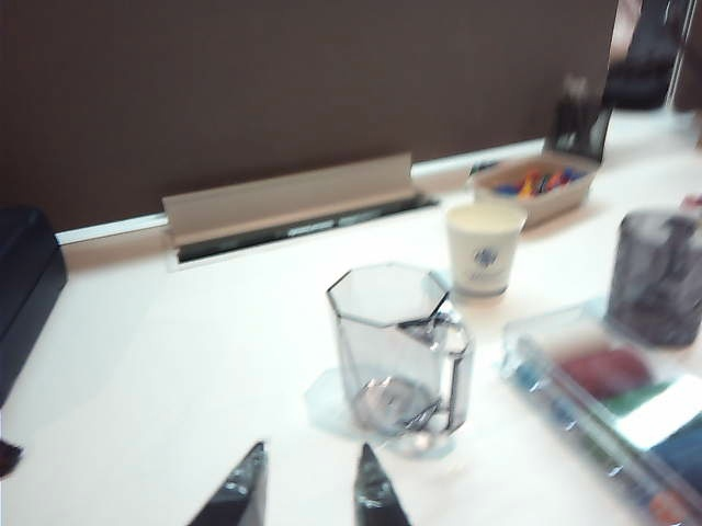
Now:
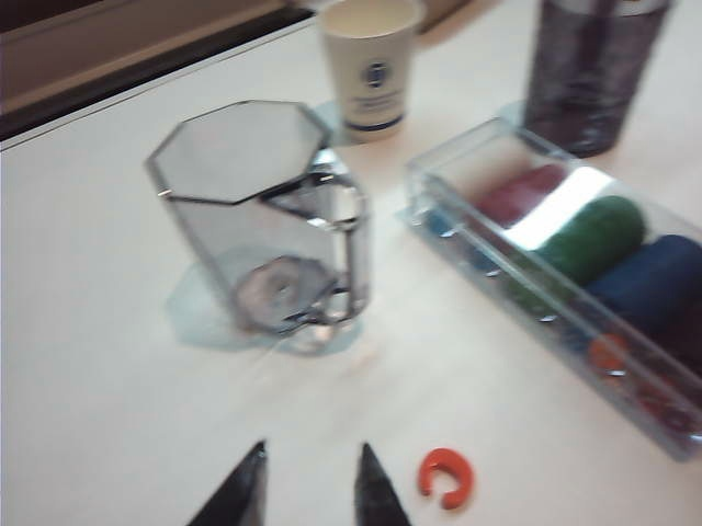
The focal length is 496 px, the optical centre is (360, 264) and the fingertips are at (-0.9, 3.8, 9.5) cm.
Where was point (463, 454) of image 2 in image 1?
out of view
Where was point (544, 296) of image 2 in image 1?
[613, 451]
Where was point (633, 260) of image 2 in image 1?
[694, 435]
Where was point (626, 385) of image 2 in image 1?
out of view
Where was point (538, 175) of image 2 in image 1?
[615, 355]
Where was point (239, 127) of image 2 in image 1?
[387, 279]
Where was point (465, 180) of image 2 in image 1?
[553, 347]
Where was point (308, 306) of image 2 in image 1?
[415, 417]
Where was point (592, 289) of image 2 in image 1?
[655, 451]
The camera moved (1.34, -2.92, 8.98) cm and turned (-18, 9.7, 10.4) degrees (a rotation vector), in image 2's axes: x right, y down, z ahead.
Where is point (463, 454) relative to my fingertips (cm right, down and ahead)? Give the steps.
Same point in image 1: out of view, so can't triangulate
Depth ≈ 22.3 cm
Right of the camera = (x - centre x) × depth / focal length = (463 - 360) × 22.3 / 496 = 4.6 cm
Down from the camera = (y - centre y) × depth / focal length = (454 - 264) × 22.3 / 496 = 8.5 cm
Offset = (right, down, depth) - fingertips = (4.6, 8.5, 22.3) - (-0.9, 3.8, 9.5) = (5.5, 4.7, 12.8) cm
Is that point where the fingertips would close? no
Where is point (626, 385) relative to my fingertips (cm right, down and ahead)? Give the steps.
Same point in image 1: out of view, so can't triangulate
Depth ≈ 22.8 cm
Right of the camera = (x - centre x) × depth / focal length = (626 - 360) × 22.8 / 496 = 12.2 cm
Down from the camera = (y - centre y) × depth / focal length = (385 - 264) × 22.8 / 496 = 5.6 cm
Offset = (right, down, depth) - fingertips = (12.2, 5.6, 22.8) - (-0.9, 3.8, 9.5) = (13.1, 1.8, 13.3) cm
Is that point where the fingertips would close? no
